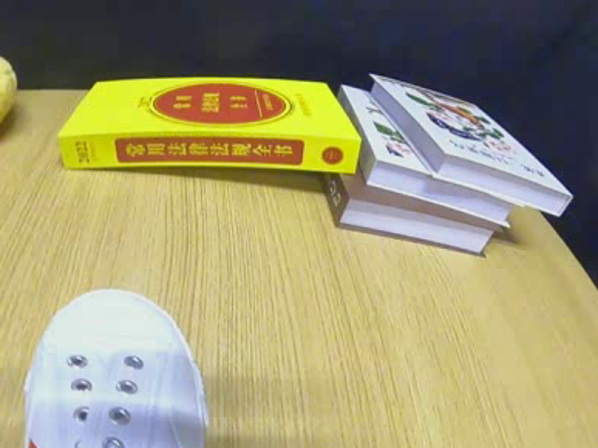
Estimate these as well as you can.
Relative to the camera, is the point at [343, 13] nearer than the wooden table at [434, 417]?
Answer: no
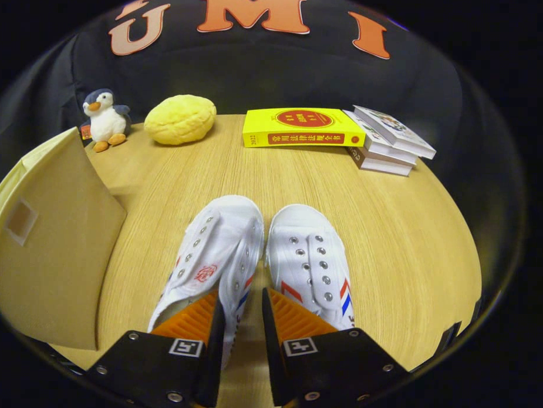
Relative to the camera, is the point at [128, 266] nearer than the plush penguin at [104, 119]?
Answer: yes
